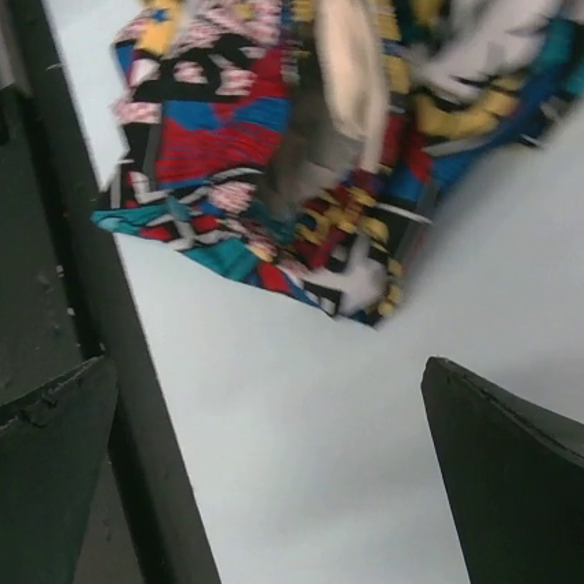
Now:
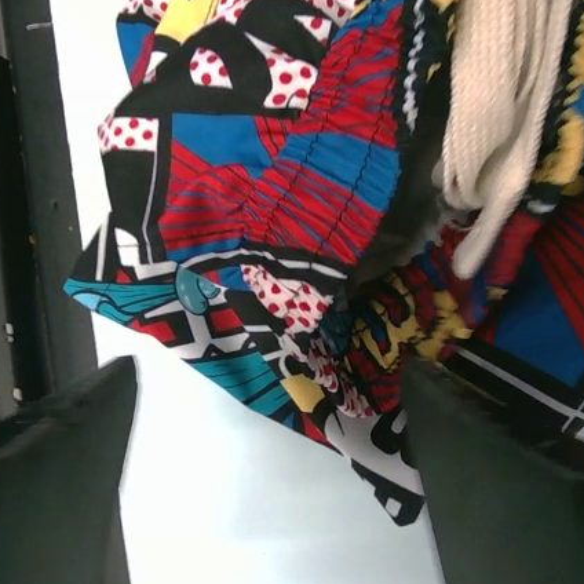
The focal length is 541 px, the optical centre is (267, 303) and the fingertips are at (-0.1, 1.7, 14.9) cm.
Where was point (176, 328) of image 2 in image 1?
[170, 230]
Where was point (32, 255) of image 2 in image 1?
[67, 225]
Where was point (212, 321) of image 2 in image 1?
[195, 225]
